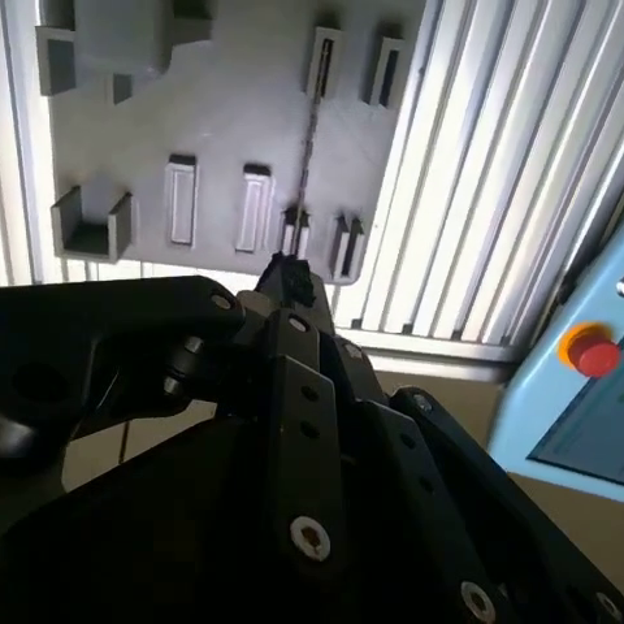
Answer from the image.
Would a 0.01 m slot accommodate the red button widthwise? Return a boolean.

false

